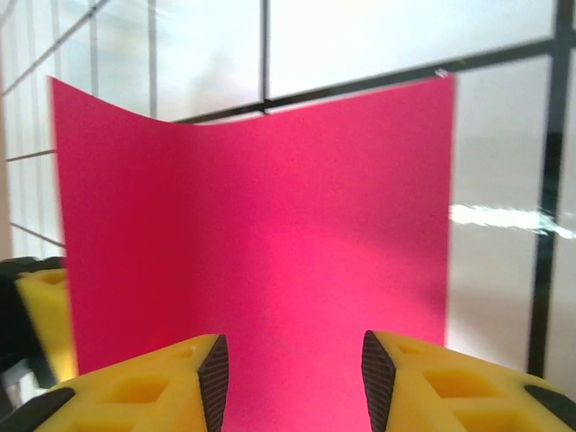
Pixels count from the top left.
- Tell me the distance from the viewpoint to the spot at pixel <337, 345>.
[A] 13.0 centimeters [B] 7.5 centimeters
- A
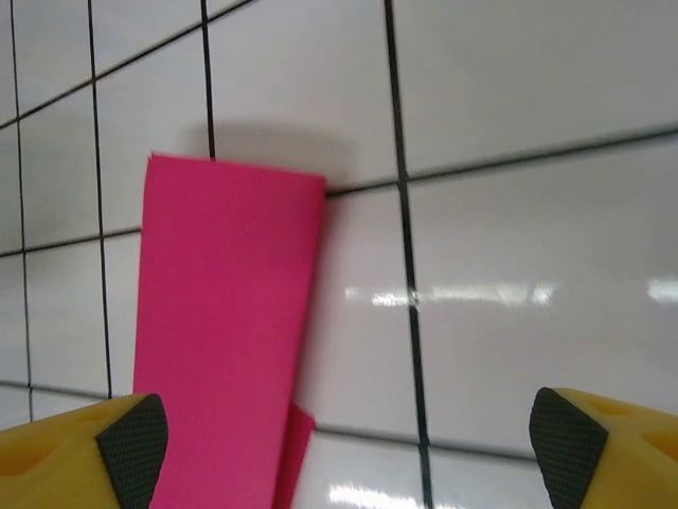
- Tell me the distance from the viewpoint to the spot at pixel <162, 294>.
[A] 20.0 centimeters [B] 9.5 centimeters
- A
